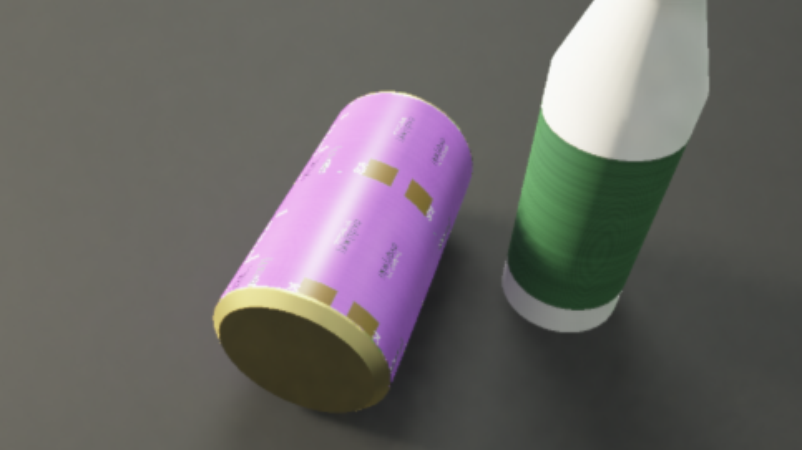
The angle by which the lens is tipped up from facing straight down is 45°.
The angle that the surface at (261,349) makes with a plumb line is 0°.
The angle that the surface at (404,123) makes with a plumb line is 80°.
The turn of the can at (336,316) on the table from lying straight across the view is 72°.
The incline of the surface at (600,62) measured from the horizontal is 69°.
